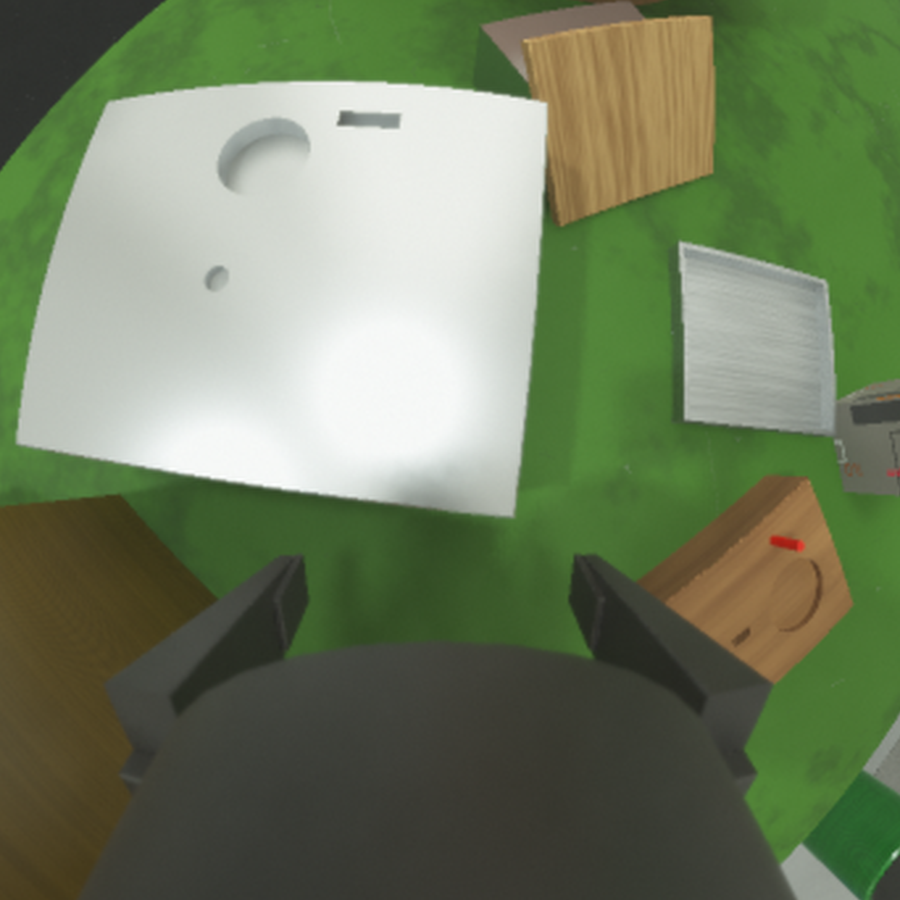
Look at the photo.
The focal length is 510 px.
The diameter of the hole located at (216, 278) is 7 millimeters.
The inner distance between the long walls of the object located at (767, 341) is 70 millimeters.
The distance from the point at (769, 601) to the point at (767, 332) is 117 millimeters.
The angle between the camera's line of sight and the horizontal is 87 deg.
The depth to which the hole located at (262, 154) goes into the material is 8 millimeters.
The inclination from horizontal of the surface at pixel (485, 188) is 0 deg.
